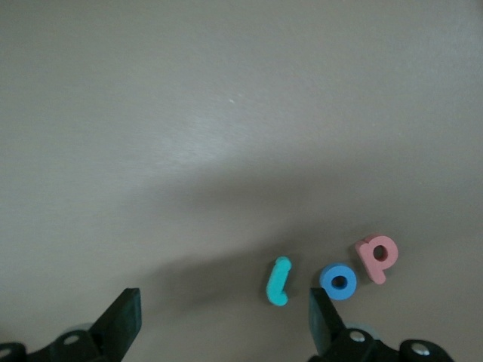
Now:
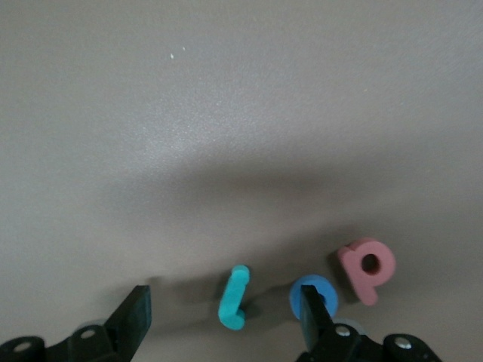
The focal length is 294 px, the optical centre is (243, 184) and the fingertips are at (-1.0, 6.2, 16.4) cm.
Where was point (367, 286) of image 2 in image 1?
[378, 270]
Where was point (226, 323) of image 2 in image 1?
[272, 300]
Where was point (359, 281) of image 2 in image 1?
[372, 266]
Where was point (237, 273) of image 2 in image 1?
[281, 263]
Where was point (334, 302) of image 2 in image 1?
[353, 282]
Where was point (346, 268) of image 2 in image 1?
[362, 256]
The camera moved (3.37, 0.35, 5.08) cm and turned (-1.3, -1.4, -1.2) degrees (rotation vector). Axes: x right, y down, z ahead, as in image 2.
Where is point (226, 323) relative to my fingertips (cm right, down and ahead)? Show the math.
Same point in image 1: (272, 300)
Lens distortion: small
With the camera's turn undone = (272, 300) rotated by (1.3, 1.4, 1.2) degrees = (277, 293)
Parallax in x = 277 - 226 = 51 px
Pixels from centre = 277 - 243 = 34 px
Depth = (focal length · move right - pixels from centre · move ahead) / parallax = (294 · 3.37 - 34 · 5.08) / 51 = (990.78 - 172.72) / 51 = 818.06 / 51 = 16.0 cm
Right of the camera ≈ -1.0 cm
Down from the camera ≈ 7.7 cm
Offset = (right, down, depth) - fingertips = (-1.0, 7.7, 16.0) - (-1.0, 6.2, 16.4) = (0.0, 1.5, -0.4) cm
Would the fingertips close on that exact spot? maybe
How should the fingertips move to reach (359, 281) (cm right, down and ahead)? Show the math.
Same point in image 1: (372, 266)
Lens distortion: small
With the camera's turn undone = (372, 266) rotated by (1.3, 1.4, 1.2) degrees = (378, 262)
Parallax in x = 378 - 359 = 19 px
Pixels from centre = 378 - 243 = 135 px
Depth = (focal length · move right - pixels from centre · move ahead) / parallax = (294 · 3.37 - 135 · 5.08) / 19 = (990.78 - 685.8) / 19 = 304.98 / 19 = 16.1 cm
Right of the camera = (x - centre x) · depth / focal length = (359 - 243) · 16.1 / 294 = 6.4 cm
Down from the camera = (y - centre y) · depth / focal length = (281 - 184) · 16.1 / 294 = 5.3 cm
Offset = (right, down, depth) - fingertips = (6.4, 5.3, 16.1) - (-1.0, 6.2, 16.4) = (7.4, -0.9, -0.3) cm
Would the fingertips close on that exact spot? no
